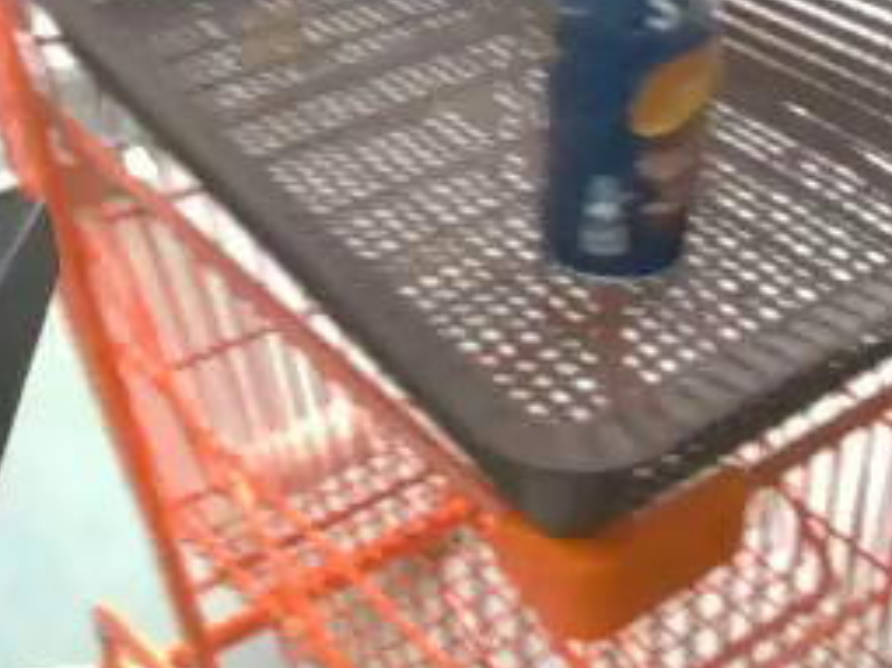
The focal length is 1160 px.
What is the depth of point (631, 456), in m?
0.332
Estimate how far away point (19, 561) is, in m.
1.272
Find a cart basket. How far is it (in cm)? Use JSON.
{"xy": [271, 57], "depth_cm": 64.6}
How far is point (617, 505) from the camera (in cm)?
33.9
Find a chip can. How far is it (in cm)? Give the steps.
Position in the image: (641, 22)
Edge pixels: (557, 14), (717, 23)
Span in pixels = √((717 − 557)² + (23 − 14)²) = 160 px
Physical span ≈ 5.8 cm
Depth = focal length × physical span ÷ span in pixels = 1160 × 5.8 ÷ 160 = 42.0 cm
